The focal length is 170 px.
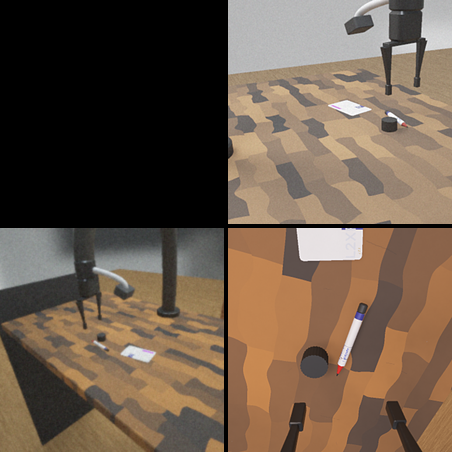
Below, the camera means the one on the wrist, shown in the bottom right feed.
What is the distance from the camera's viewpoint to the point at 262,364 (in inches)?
7.49

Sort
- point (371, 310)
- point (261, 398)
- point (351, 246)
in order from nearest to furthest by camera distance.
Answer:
point (351, 246)
point (371, 310)
point (261, 398)

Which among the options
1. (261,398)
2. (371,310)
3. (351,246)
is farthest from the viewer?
(261,398)

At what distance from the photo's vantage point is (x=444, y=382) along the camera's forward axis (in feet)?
0.703

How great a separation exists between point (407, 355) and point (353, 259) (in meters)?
0.119

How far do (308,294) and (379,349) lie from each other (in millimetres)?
97

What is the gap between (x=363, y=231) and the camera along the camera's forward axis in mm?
139

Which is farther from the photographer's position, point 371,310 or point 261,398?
point 261,398

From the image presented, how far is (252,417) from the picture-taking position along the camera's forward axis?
225 millimetres

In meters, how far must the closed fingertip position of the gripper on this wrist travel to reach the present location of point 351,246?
0.131

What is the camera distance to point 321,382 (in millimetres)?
205

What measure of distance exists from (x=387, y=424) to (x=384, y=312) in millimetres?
169

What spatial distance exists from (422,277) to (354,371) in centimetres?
12.1

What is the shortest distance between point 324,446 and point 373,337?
19.5 centimetres

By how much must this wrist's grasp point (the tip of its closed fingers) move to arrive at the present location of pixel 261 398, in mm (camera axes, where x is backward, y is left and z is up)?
(-81, 105, -23)

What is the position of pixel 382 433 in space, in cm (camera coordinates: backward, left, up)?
(-25.2, -6.4, -14.0)

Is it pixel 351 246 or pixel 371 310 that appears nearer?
pixel 351 246

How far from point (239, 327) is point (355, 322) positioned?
118 millimetres

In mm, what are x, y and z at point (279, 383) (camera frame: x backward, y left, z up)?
(-203, 74, -53)

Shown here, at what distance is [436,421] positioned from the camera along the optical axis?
154.1 cm

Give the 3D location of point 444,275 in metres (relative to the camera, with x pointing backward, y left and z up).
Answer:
(-0.158, -0.097, 0.060)

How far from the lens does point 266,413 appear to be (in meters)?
0.223

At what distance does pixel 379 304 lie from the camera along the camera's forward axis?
167 millimetres

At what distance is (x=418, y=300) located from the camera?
0.167 meters

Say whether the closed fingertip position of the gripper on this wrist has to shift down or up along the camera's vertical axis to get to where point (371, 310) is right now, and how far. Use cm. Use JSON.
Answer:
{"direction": "up", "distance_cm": 8.1}
